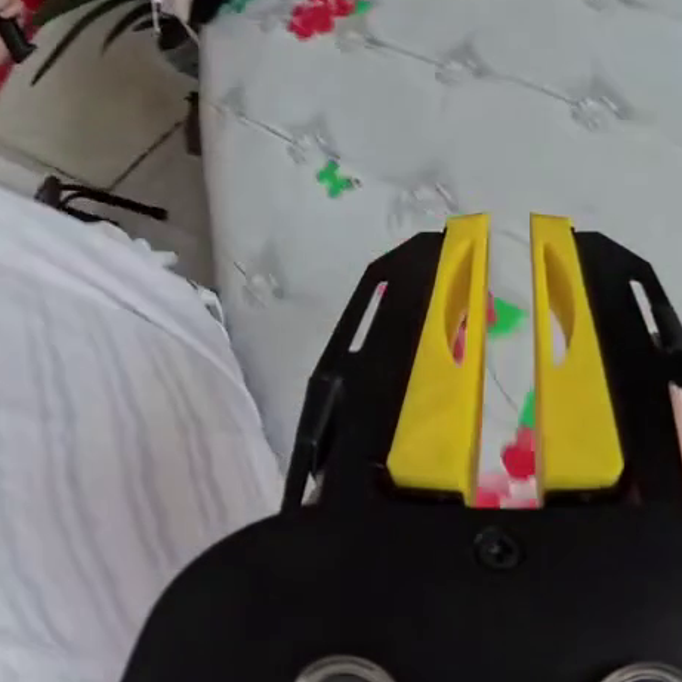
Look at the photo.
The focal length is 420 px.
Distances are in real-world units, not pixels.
dist the point at column 628, row 147 to the point at column 221, row 129: 50.1 cm
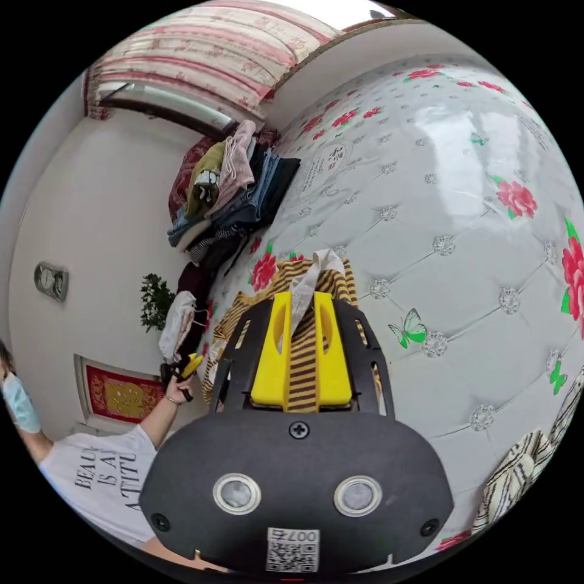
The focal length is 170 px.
dist the point at column 207, row 326 to the point at column 184, row 351: 28.1 cm
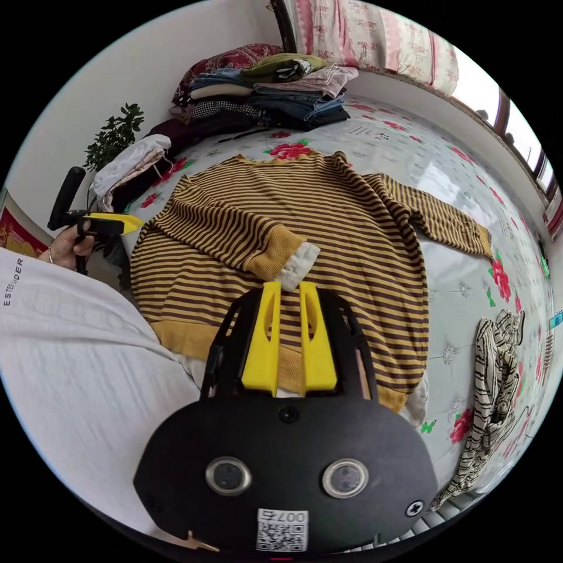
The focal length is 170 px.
dist the point at column 161, row 211 to the point at column 279, row 187: 48.1 cm
